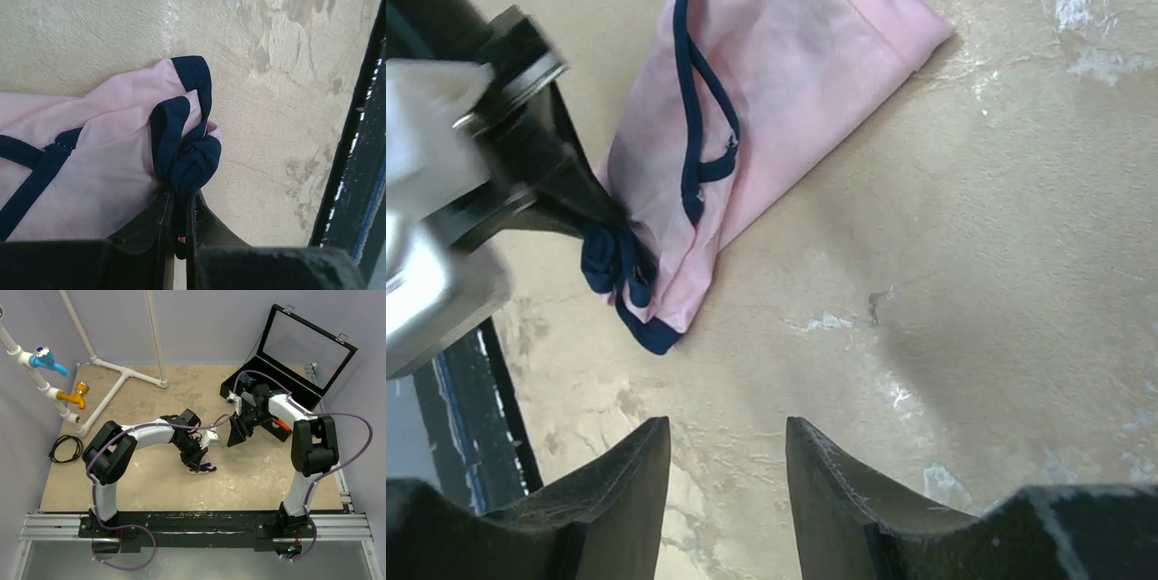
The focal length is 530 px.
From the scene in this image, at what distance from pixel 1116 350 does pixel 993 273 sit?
4.1 cm

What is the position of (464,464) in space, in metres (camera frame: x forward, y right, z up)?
(0.369, -0.230, -0.130)

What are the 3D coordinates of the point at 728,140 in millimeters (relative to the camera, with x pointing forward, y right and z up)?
(225, -19, 64)

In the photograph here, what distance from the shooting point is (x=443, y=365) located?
38.1cm

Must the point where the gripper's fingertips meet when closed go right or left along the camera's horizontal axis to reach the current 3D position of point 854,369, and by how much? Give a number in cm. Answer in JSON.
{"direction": "right", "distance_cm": 4.6}

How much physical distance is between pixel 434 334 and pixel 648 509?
5.9 centimetres

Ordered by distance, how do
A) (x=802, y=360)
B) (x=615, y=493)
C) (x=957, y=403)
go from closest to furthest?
(x=615, y=493) < (x=957, y=403) < (x=802, y=360)

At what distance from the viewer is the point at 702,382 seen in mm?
252

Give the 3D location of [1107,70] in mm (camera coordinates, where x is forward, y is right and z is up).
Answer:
(163, 99, 65)

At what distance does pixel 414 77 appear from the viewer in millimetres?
101

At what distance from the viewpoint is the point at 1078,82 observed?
6.55 inches

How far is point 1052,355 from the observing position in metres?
0.173

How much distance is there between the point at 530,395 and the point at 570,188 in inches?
7.35

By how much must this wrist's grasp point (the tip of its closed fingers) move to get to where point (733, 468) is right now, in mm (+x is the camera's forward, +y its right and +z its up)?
(99, -5, -46)

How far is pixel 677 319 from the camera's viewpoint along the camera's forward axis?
247 mm

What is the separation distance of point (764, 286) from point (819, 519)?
0.148m

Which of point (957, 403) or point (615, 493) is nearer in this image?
point (615, 493)

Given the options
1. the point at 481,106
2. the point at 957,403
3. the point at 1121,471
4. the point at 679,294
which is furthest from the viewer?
the point at 679,294

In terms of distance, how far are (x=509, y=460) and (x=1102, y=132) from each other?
0.368 metres

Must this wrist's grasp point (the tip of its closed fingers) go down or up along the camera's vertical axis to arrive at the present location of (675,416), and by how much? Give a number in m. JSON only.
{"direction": "down", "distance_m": 0.026}

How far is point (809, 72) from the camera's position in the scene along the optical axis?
0.702ft

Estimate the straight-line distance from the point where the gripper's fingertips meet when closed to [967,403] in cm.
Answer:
9.2

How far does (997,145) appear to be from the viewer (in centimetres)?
17.9

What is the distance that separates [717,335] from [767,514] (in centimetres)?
8.4

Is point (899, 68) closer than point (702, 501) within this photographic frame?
Yes

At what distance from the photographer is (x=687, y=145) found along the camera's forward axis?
22.8cm

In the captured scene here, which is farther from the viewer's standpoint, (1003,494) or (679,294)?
(679,294)
